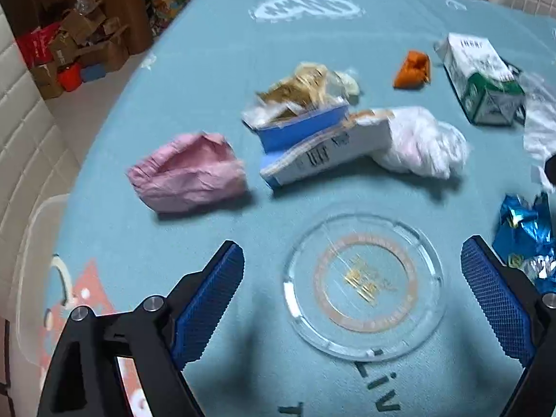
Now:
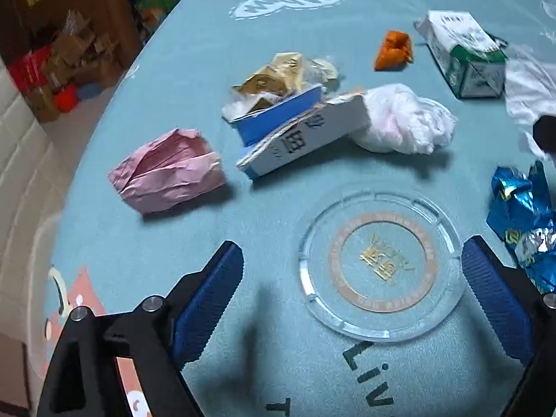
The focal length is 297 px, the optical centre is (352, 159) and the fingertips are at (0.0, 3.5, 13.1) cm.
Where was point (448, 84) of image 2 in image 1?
[463, 108]
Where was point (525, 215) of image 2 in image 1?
[529, 243]
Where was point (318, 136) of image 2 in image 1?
[342, 153]
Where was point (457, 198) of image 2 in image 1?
[466, 221]
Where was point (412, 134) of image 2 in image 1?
[431, 159]
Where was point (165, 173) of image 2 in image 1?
[187, 175]
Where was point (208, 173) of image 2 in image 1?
[232, 180]
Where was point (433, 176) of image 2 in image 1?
[445, 199]
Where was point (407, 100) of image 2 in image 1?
[428, 124]
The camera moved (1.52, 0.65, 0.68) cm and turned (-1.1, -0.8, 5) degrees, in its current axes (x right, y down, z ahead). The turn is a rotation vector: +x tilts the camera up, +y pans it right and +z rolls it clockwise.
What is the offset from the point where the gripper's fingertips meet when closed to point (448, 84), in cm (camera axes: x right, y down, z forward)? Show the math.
Same point in image 1: (463, 108)
Lens distortion: small
Without the rotation = (463, 108) rotated by (1.1, 0.8, -5) degrees = (463, 92)
Shift in x = 463 − 448 = 15 px
Pixels from centre = 463 − 352 = 111 px
Depth = (focal length × move right − pixels from centre × move ahead) ÷ shift = (297 × 1.52 − 111 × 0.68) ÷ 15 = (451.44 − 75.48) ÷ 15 = 375.96 ÷ 15 = 25.1 cm
Right of the camera ≈ 8.6 cm
Down from the camera ≈ -6.8 cm
From the fingertips = (right, down, depth) − fingertips = (8.6, -6.8, 25.1) − (0.0, 3.5, 13.1) = (8.6, -10.3, 12.0) cm
If I closed now, would that point be between the fingertips? no
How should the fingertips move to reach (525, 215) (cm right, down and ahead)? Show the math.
Same point in image 1: (529, 243)
Lens distortion: too large to triangulate
Estimated depth ≈ 13.6 cm
Right of the camera ≈ 9.2 cm
Down from the camera ≈ 2.9 cm
From the fingertips = (right, down, depth) − fingertips = (9.2, 2.9, 13.6) − (0.0, 3.5, 13.1) = (9.2, -0.6, 0.5) cm
If I closed now, would that point be between the fingertips? no
